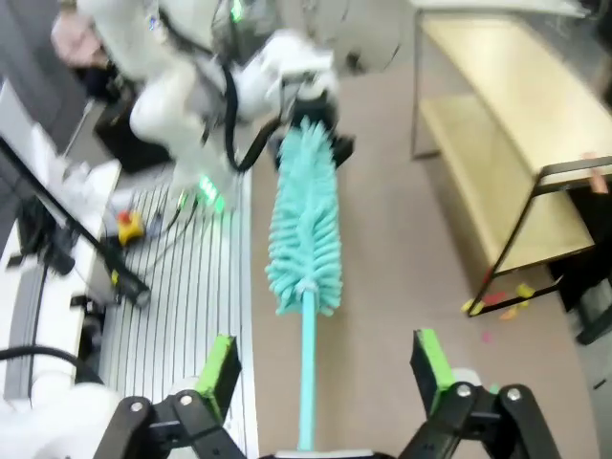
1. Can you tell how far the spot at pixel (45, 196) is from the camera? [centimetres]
Estimated at 46.4 cm.
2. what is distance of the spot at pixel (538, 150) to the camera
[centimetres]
It's roughly 30.4 cm from the lens.
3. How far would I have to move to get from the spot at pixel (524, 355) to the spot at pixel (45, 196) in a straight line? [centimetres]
It's about 86.8 cm.
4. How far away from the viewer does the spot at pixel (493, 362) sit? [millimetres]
It's about 506 mm away.
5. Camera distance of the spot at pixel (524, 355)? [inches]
About 19.6 in from the camera.
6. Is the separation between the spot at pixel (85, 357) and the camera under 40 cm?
no
